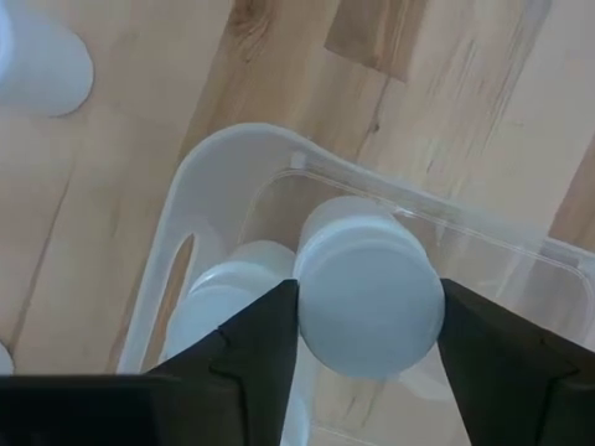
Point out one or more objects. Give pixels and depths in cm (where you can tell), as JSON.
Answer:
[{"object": "white pill bottle", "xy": [367, 299], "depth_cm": 9.6}, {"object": "clear basket", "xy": [228, 175]}]

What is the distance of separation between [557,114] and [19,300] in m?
0.269

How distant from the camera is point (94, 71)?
0.187 meters

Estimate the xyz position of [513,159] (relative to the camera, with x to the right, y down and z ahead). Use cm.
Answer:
(10.1, -3.0, 18.1)

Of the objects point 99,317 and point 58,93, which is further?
point 99,317

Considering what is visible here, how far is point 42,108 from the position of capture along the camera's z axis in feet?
0.574

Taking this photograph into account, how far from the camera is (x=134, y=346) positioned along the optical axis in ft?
0.662

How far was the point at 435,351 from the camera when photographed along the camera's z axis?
194mm

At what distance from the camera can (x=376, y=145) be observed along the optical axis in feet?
0.604

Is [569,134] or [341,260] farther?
[569,134]

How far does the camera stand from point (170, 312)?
0.652 ft

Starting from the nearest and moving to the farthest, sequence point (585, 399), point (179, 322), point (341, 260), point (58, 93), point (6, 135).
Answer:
point (585, 399) → point (341, 260) → point (179, 322) → point (58, 93) → point (6, 135)

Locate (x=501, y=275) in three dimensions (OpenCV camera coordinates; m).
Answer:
(0.099, 0.026, 0.188)

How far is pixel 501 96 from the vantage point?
178 mm

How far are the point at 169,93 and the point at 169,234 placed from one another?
64 millimetres

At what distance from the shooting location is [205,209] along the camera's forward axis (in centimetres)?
19.2

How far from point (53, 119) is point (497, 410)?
0.206 meters

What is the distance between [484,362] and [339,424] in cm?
14.8
